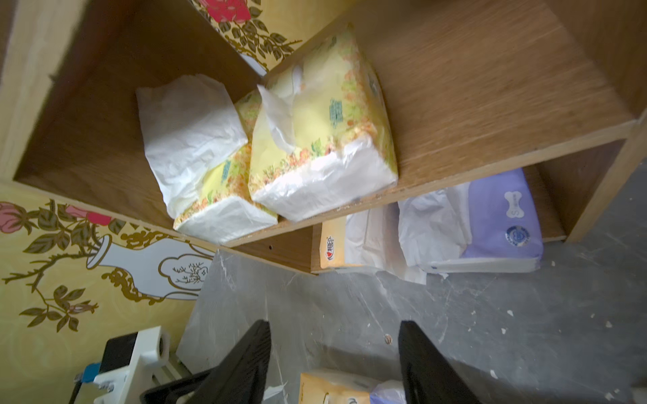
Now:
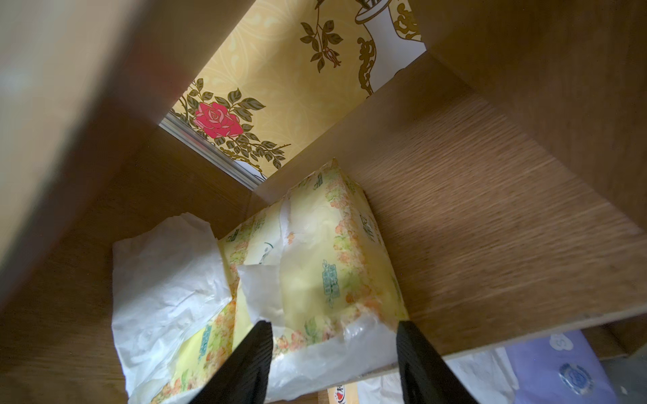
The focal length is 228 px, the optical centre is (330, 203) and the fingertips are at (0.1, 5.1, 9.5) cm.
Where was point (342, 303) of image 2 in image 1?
[344, 126]
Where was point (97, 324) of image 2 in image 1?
[132, 154]
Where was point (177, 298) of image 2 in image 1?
[199, 141]
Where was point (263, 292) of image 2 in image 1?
[279, 112]
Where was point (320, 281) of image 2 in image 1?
[327, 112]
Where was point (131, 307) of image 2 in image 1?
[159, 143]
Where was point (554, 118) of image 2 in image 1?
out of view
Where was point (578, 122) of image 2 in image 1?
out of view
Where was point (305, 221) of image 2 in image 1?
[316, 75]
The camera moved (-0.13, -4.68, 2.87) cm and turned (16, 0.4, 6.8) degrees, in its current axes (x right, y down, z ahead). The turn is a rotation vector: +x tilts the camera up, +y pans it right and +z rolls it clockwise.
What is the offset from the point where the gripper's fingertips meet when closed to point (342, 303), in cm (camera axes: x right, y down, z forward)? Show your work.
In image 1: (344, 126)
Lens distortion: small, but non-square pixels can throw off triangulation
Estimated depth ≈ 10.3 cm
Right of the camera ≈ 0.6 cm
Down from the camera ≈ 4.3 cm
From the fingertips = (right, down, depth) - fingertips = (0.6, 4.3, 10.3) - (0.1, 5.1, 9.5) = (0.5, -0.8, 0.8) cm
Between the fingers? maybe
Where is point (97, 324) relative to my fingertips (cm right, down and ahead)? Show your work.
In image 1: (132, 154)
Lens distortion: small, but non-square pixels can throw off triangulation
Estimated depth ≈ 16.8 cm
Right of the camera ≈ -17.3 cm
Down from the camera ≈ 8.4 cm
From the fingertips = (right, down, depth) - fingertips = (-17.3, 8.4, 16.8) - (0.1, 5.1, 9.5) = (-17.4, 3.3, 7.3) cm
Between the fingers? no
